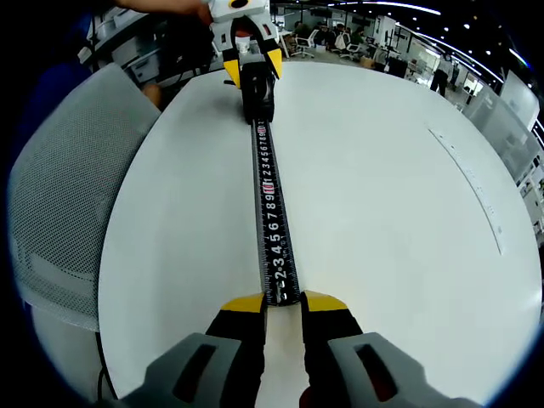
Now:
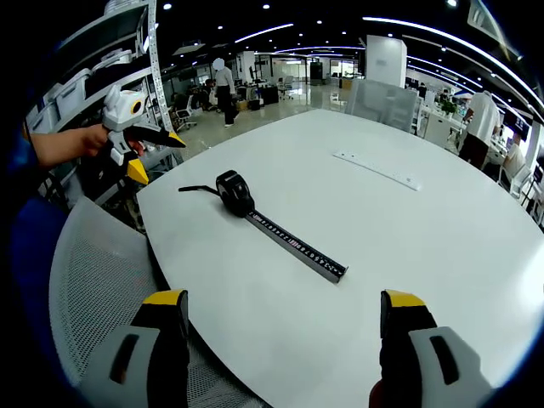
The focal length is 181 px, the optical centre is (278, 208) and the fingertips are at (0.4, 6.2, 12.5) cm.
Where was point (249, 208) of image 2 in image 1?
[262, 116]
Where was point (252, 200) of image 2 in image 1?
[272, 106]
